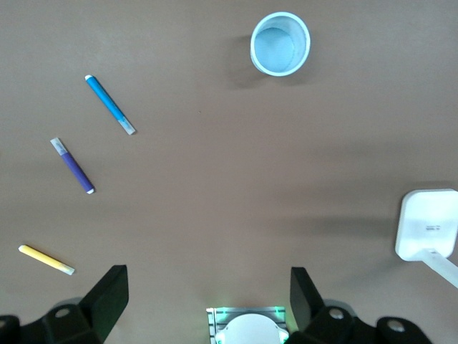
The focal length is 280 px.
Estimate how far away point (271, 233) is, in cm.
62.4
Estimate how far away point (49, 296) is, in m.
0.691
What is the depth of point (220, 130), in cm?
55.3
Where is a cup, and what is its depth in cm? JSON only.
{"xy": [280, 37], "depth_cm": 49.5}
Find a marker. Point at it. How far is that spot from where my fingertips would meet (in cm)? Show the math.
Where the fingertips would meet: at (212, 274), depth ≈ 16.4 cm
Marker: at (91, 80), depth ≈ 51.8 cm
Ahead = object depth - fingertip depth = 51.8 - 16.4 = 35.4 cm
Right of the fingertips ≈ -25.2 cm
Down from the fingertips ≈ -23.4 cm
Total distance = sqrt(ahead^2 + right^2 + down^2) = sqrt(35.4^2 + (-25.2)^2 + (-23.4)^2) = 49.4 cm
